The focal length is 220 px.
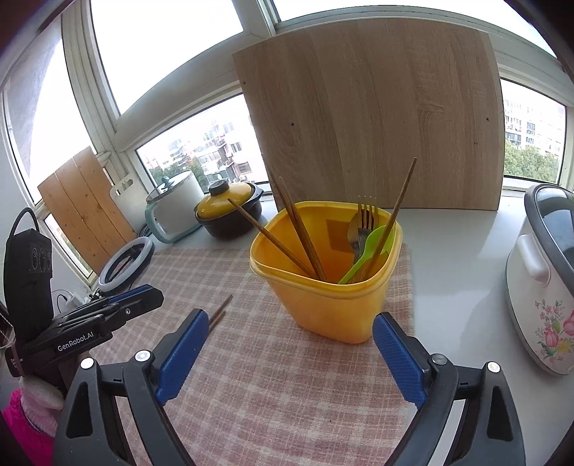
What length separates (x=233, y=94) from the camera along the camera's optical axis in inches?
17.76

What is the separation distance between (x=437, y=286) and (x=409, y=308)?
0.066 metres

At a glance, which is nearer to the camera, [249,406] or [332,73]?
[249,406]

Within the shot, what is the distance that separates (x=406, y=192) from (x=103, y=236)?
0.952m

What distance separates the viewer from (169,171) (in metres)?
0.725

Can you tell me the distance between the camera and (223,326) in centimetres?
33.7

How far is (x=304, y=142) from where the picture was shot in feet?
1.369

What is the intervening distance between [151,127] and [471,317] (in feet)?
2.942

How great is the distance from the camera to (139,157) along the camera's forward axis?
690mm

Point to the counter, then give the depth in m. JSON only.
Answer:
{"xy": [459, 244], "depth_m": 0.315}

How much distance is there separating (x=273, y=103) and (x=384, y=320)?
44.3 centimetres

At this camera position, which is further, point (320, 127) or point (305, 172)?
point (305, 172)

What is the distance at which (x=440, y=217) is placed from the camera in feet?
1.244

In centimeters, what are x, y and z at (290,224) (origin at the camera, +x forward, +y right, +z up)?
(27.6, 0.2, 3.2)

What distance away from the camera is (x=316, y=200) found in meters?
0.493

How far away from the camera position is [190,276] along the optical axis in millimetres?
460

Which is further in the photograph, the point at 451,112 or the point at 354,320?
the point at 451,112

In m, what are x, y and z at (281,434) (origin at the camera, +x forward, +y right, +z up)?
(0.191, -0.009, -0.217)
